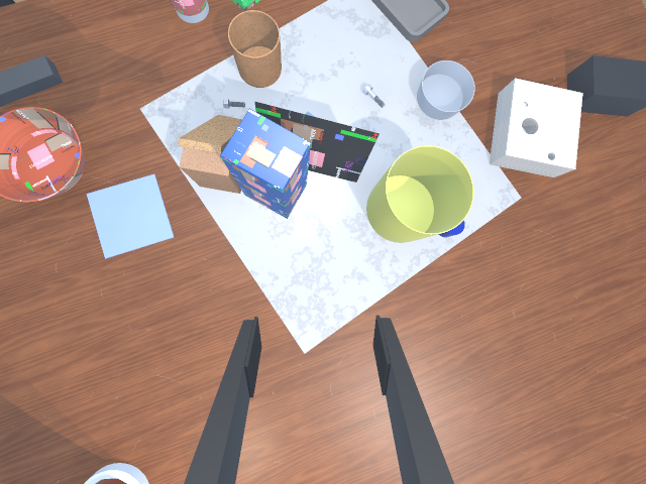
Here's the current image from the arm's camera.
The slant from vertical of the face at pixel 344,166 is 11 degrees.
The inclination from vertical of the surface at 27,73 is 90 degrees.
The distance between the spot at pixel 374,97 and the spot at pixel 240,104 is 20.9 cm.
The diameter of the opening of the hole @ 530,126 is 2.6 cm.
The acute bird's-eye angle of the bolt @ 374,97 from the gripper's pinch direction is 47 degrees.
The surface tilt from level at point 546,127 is 0 degrees.
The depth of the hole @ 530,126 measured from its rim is 2.7 cm.
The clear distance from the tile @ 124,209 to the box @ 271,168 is 11.7 cm.
